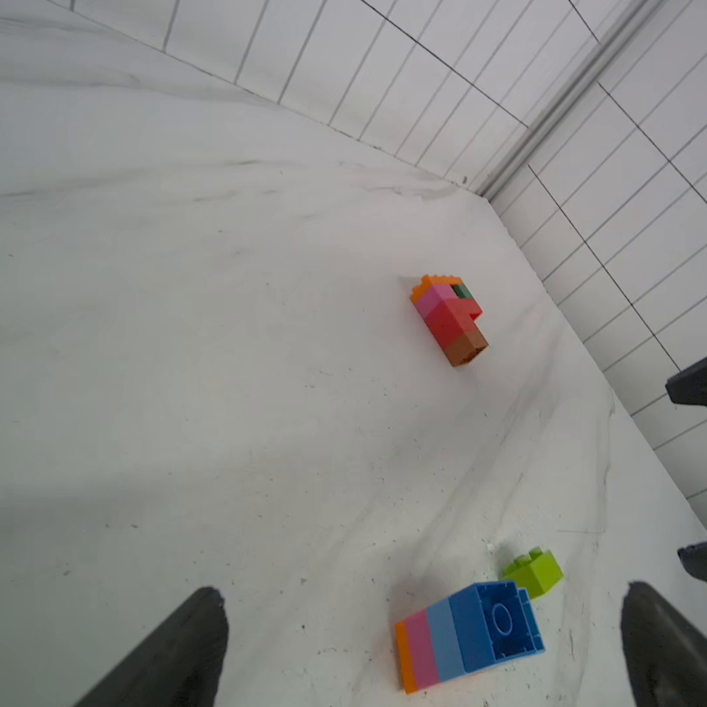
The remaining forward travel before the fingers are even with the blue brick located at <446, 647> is 7.0 centimeters.
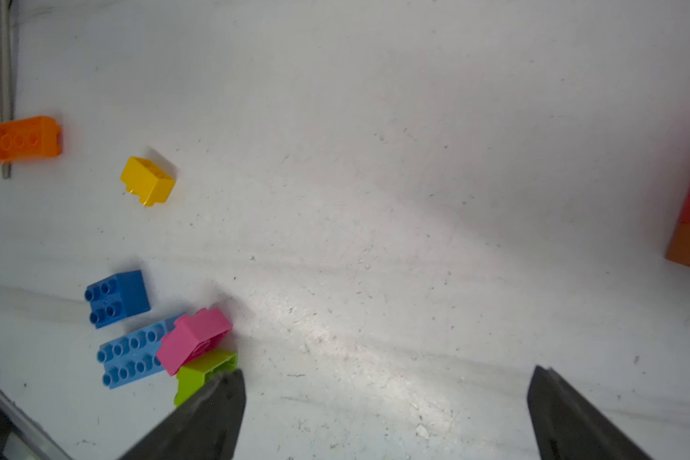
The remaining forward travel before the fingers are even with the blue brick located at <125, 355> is 9.5 centimeters.
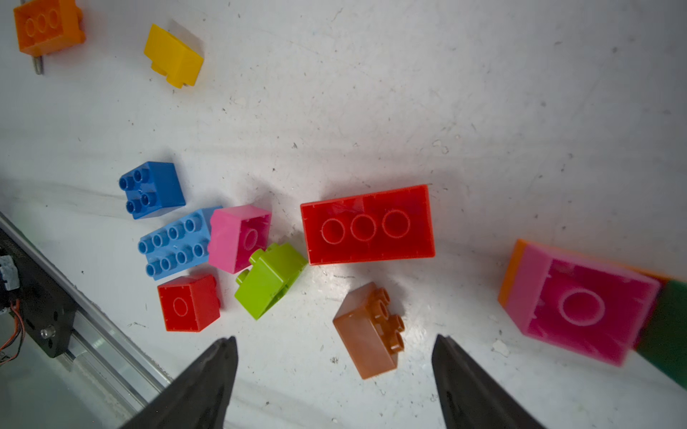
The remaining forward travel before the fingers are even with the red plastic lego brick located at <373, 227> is 4.2 centimeters.
